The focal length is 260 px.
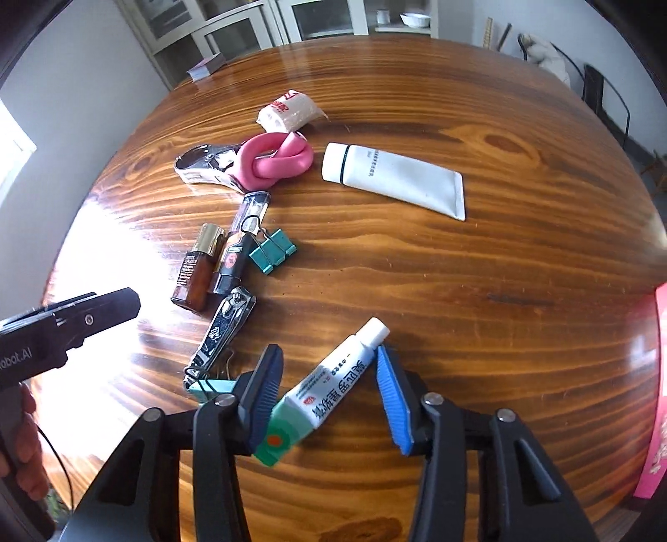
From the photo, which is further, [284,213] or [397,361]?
[284,213]

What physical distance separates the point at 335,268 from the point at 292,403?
3.19 inches

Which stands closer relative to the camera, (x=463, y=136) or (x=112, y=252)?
(x=463, y=136)

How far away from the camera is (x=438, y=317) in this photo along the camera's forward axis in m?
0.130

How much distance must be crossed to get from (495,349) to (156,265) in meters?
0.253

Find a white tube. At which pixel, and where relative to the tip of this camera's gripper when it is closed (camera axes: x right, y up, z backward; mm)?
(396, 177), offset (43, 105, -20)

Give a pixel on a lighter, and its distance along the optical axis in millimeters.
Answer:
(239, 249), 156 millimeters

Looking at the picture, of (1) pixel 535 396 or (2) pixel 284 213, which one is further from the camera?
(2) pixel 284 213

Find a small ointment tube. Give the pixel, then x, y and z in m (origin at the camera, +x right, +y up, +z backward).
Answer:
[329, 387], at (0.001, -0.046, -0.108)

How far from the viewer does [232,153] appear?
192 mm

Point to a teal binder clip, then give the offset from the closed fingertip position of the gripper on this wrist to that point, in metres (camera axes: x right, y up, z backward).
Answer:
(273, 252), offset (-0.034, 0.056, -0.025)

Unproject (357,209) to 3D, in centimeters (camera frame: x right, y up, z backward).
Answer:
(2.0, 5.0, -16.6)

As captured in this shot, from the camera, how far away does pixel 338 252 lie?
15.6cm

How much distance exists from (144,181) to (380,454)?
36.7 cm

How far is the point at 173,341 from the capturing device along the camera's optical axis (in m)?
0.153

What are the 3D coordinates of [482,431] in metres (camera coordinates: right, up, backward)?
(0.051, -0.048, -0.062)

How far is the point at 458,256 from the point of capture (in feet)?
0.462

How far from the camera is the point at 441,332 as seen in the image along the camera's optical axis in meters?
0.127

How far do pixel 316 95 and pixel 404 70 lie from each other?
139 millimetres

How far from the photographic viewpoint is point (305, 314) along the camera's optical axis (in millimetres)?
144

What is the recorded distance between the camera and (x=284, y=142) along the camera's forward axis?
0.171 metres

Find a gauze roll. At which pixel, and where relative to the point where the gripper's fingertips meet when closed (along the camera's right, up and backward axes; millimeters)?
(288, 111), offset (-35, 187, -54)

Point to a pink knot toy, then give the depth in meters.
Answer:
(274, 160), 0.166 meters
